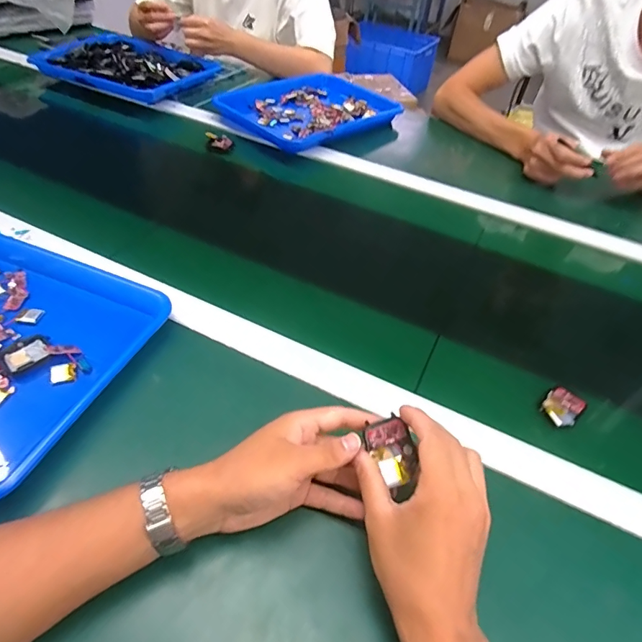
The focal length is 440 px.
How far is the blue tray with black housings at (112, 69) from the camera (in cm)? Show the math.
Edge pixels: (28, 58), (220, 70)
True size ≈ 40.0 cm
Size in the image = √((220 - 28)² + (70 - 58)²) = 192 px
Depth = focal length · true size / size in the image = 440 · 40.0 / 192 = 91.7 cm
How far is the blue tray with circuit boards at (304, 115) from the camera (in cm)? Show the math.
Edge pixels: (211, 101), (403, 110)
True size ≈ 37.7 cm
Size in the image = √((403 - 211)² + (110 - 101)²) = 192 px
Depth = focal length · true size / size in the image = 440 · 37.7 / 192 = 86.4 cm
